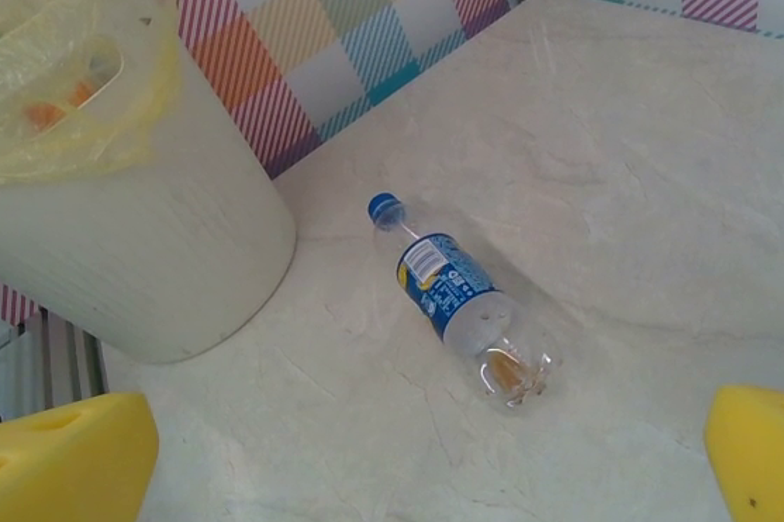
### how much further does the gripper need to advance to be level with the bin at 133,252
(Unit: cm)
29.7 centimeters

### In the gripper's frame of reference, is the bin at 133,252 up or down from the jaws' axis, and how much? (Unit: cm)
down by 14.4 centimeters

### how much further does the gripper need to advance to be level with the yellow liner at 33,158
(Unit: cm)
25.1 centimeters

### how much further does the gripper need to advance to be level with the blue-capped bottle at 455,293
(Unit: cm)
24.8 centimeters

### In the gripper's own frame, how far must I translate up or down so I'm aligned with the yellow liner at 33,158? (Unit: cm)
down by 4.9 centimeters

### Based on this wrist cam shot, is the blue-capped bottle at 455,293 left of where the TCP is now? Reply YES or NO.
NO

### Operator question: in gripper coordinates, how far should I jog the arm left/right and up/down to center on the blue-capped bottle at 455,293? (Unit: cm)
right by 2.2 centimeters; down by 14.7 centimeters

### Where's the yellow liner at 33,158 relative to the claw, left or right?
left

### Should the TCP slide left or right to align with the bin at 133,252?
left

